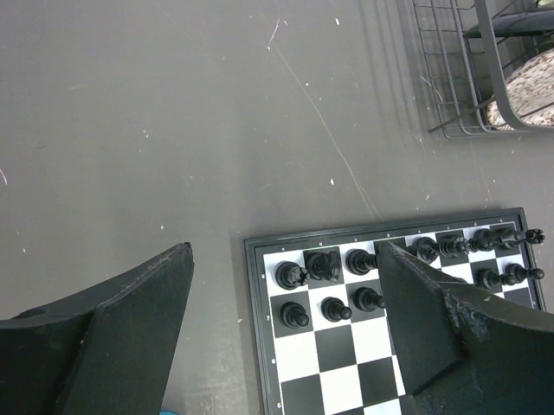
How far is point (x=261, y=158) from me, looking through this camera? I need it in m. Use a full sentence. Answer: From where the picture was taken, point (x=261, y=158) is about 0.328 m away.
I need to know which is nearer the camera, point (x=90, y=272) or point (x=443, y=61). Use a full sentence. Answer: Between point (x=90, y=272) and point (x=443, y=61), the lens is nearest to point (x=90, y=272).
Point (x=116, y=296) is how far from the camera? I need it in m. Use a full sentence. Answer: The distance from the camera to point (x=116, y=296) is 0.087 m.
